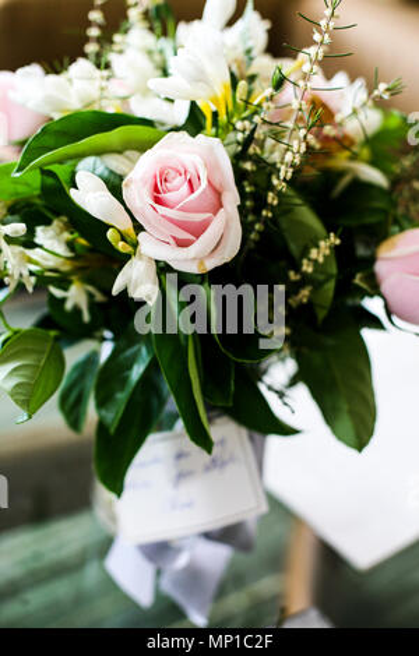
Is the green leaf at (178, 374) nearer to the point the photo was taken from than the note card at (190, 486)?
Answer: Yes.
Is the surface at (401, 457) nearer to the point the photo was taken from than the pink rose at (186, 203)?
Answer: No.
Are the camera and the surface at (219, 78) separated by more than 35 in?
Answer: No.
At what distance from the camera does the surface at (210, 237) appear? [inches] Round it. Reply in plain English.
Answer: The surface at (210, 237) appears at a camera distance of 18 in.
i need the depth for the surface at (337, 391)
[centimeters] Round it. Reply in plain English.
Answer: From where the picture was taken, the surface at (337, 391) is about 55 cm away.
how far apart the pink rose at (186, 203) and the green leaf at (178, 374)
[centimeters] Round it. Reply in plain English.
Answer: distance from the pink rose at (186, 203) to the green leaf at (178, 374) is roughly 9 cm
